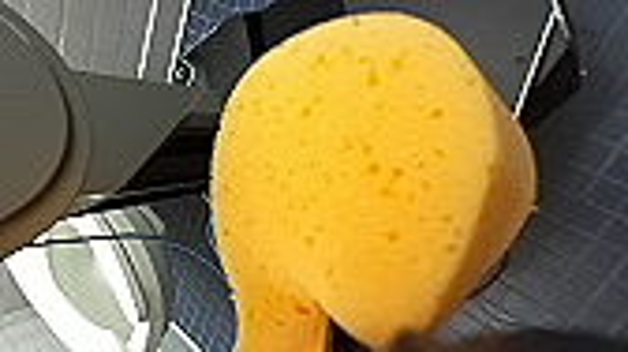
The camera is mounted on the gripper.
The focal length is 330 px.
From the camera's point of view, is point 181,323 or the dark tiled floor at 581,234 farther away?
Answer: point 181,323
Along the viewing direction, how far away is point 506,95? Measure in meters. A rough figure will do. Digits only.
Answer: 0.37
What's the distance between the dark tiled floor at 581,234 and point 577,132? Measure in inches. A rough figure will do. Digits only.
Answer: 7
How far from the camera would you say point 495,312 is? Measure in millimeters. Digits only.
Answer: 659
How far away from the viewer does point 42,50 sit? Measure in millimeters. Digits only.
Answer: 146
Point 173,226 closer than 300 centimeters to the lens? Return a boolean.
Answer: true
